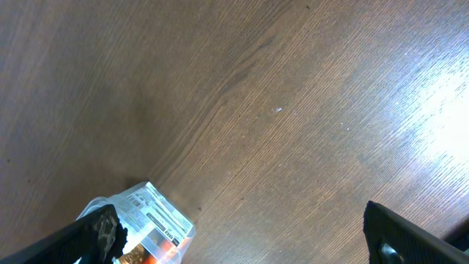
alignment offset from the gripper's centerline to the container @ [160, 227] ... left by 92 mm, down by 163 mm
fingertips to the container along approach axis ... 148 mm
